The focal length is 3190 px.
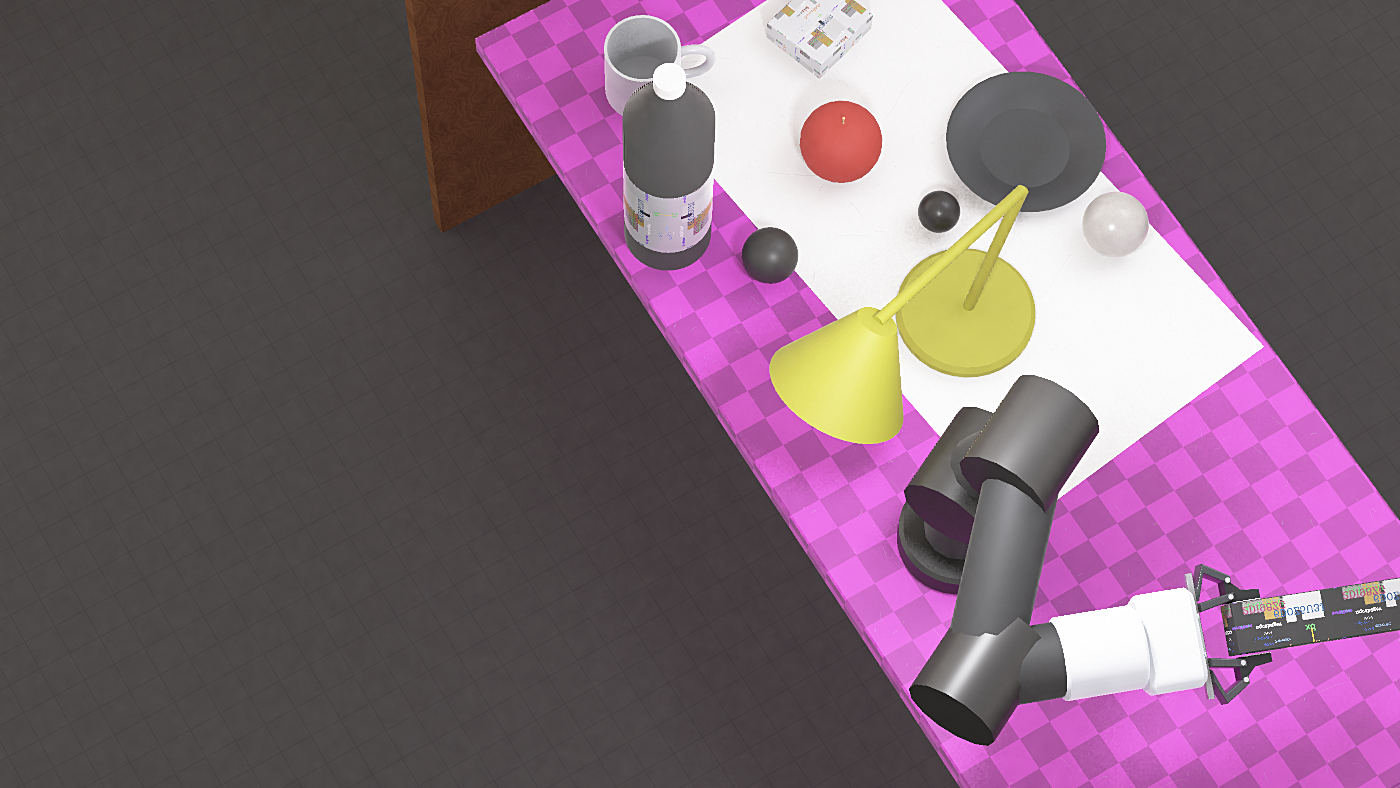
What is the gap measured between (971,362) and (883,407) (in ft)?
0.772

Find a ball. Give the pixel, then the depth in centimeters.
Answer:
(770, 255), 314.7 centimeters

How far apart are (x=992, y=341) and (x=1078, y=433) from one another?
1.241 ft

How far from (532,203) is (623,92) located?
0.758 metres

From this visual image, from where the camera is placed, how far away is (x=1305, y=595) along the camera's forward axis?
2.815 meters

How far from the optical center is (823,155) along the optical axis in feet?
10.451

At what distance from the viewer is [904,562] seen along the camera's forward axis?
306.5cm

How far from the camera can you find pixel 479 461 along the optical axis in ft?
12.548

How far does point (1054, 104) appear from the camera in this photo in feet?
10.738

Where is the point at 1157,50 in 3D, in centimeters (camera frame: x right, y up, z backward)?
(58.5, 43.9, -407.2)

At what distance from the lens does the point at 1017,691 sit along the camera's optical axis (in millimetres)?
2769

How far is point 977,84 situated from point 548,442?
0.824 metres

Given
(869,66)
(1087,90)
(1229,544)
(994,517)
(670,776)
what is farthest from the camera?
(1087,90)

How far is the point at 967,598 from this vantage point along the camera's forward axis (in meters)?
2.781

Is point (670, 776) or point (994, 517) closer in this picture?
point (994, 517)

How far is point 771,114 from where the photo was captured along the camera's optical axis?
3274 millimetres

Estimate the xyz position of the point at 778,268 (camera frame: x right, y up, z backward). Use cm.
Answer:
(7.8, 12.4, -315.2)

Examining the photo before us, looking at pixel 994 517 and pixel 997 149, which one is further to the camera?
pixel 997 149
